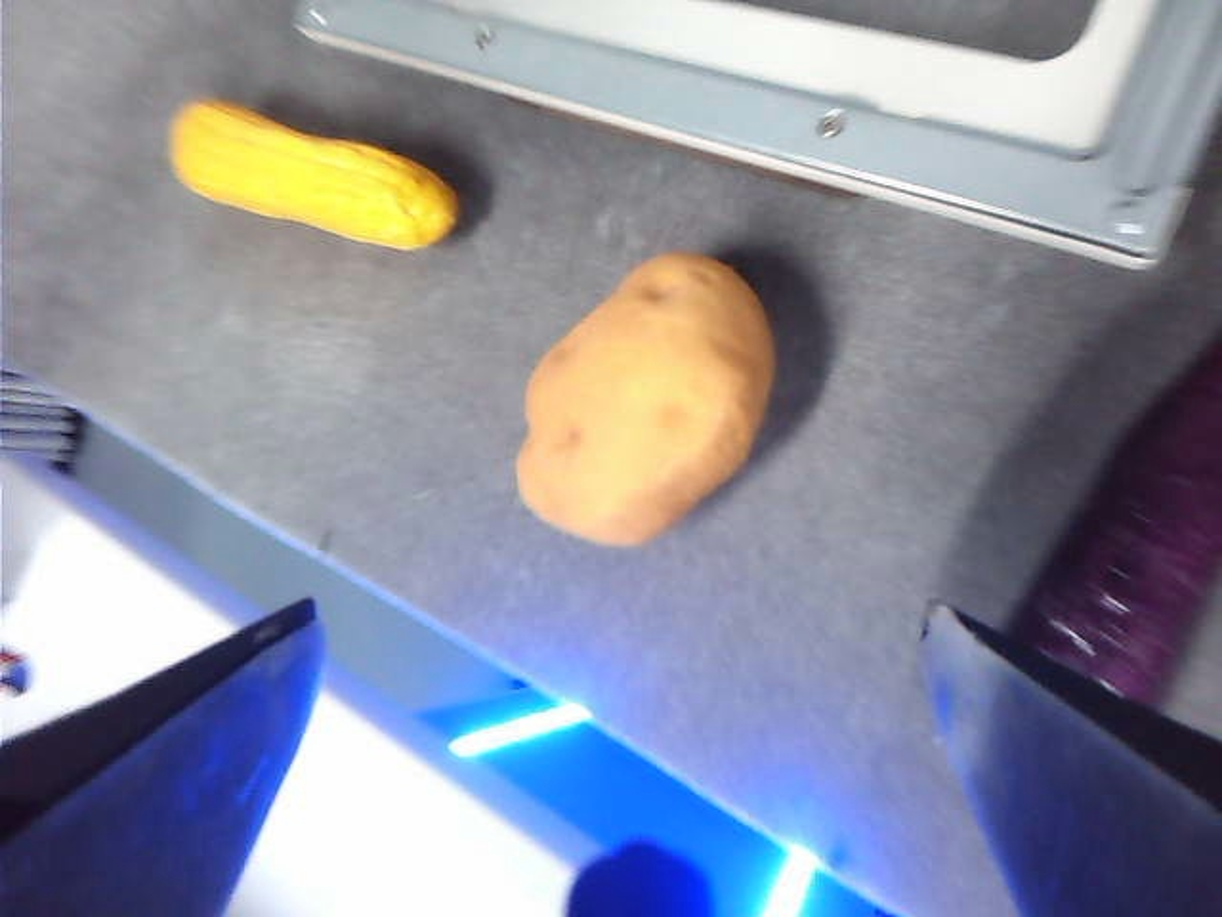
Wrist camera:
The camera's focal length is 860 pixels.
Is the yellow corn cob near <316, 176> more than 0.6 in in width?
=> Yes
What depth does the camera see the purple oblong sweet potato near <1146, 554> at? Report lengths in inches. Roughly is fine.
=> That's 8 in.
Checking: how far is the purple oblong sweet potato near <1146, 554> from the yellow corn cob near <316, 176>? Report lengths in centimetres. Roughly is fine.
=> 29 cm
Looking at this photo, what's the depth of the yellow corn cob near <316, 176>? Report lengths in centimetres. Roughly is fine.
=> Maybe 32 cm.
